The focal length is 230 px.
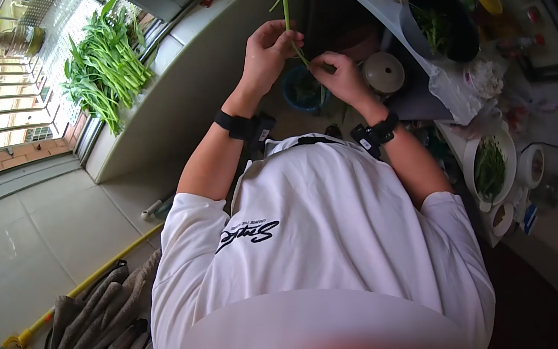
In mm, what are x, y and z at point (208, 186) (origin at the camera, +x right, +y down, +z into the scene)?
(-110, 17, 347)

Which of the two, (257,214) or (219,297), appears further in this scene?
(257,214)

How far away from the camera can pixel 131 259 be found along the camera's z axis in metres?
0.481

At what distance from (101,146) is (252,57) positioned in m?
0.527

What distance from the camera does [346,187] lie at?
0.965ft

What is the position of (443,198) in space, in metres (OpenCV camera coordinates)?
(0.271, 0.032, 0.307)

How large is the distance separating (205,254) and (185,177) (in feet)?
0.479

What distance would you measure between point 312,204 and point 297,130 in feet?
3.561

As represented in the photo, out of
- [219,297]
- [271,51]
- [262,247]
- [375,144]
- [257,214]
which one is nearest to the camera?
[219,297]

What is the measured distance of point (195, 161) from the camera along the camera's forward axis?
34.7cm

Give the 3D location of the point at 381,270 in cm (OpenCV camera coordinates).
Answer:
(10.2, 9.2, 19.8)

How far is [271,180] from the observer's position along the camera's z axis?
1.097 ft

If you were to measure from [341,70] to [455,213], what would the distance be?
298 mm

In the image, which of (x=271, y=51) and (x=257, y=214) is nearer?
(x=257, y=214)

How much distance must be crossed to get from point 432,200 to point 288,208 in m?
0.243

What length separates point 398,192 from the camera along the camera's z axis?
282 millimetres

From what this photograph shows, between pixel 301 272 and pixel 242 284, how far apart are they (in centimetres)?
5.8

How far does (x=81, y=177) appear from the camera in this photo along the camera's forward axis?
52.2cm

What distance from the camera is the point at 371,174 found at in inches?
12.97

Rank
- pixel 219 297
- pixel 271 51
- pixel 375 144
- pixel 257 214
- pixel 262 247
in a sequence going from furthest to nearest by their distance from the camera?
1. pixel 375 144
2. pixel 271 51
3. pixel 257 214
4. pixel 262 247
5. pixel 219 297

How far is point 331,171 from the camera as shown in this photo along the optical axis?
0.328 meters

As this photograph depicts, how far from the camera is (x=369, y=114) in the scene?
369mm

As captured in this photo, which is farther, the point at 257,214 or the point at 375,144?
the point at 375,144
